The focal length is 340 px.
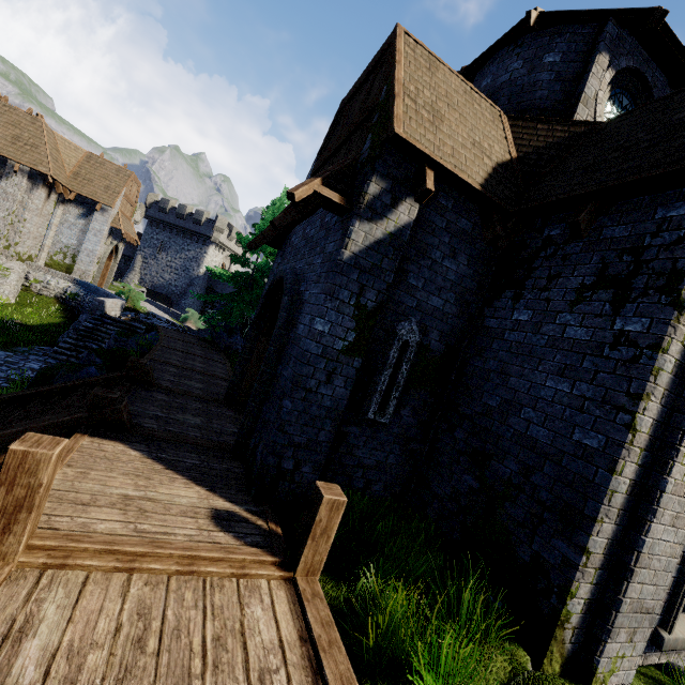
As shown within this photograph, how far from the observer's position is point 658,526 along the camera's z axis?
4000 millimetres

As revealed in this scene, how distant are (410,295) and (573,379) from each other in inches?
107

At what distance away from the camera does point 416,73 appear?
6.35 meters

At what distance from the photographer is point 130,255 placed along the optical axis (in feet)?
160

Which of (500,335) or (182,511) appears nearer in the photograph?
(182,511)

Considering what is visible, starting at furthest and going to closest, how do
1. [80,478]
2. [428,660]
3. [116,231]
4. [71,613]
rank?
1. [116,231]
2. [80,478]
3. [428,660]
4. [71,613]

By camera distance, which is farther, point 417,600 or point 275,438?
point 275,438

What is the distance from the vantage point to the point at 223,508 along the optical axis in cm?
480

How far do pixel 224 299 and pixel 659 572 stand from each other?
19.2m

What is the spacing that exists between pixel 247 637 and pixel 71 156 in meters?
30.7

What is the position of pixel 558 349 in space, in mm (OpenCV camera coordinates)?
(3109, 100, 4938)

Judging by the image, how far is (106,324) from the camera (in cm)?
1645

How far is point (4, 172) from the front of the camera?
19281 mm

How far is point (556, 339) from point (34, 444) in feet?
20.5

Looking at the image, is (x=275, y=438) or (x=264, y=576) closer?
(x=264, y=576)

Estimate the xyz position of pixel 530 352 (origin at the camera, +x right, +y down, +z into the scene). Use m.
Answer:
(2.92, 0.16, 5.32)

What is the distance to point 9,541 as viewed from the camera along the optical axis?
299 cm

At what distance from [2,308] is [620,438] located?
26.3 metres

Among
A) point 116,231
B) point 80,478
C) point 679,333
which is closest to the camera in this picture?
point 679,333

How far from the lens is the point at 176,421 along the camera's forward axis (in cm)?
714

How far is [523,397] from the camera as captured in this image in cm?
517

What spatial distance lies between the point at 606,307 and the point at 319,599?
5.09 m

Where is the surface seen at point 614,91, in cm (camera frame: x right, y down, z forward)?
(676, -623, 850)
